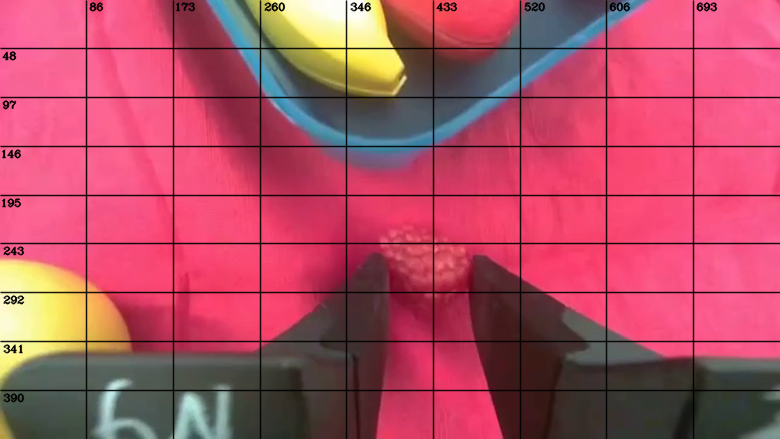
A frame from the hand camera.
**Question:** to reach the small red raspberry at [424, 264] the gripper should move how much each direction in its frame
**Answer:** left 0.0 centimeters, up 0.3 centimeters, forward 0.6 centimeters

